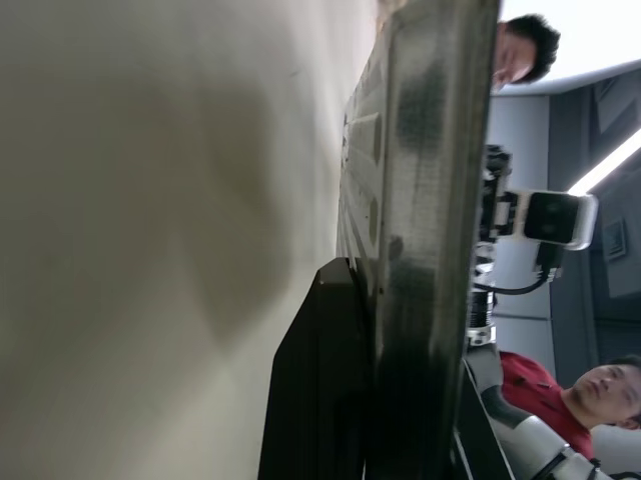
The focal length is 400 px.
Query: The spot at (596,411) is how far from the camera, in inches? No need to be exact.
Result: about 41 inches
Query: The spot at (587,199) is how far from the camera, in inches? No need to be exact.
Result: about 12 inches
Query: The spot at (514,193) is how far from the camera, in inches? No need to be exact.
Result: about 12 inches
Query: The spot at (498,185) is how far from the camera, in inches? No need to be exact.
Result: about 12 inches
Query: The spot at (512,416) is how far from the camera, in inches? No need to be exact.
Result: about 16 inches
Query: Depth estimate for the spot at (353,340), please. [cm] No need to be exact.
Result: about 7 centimetres
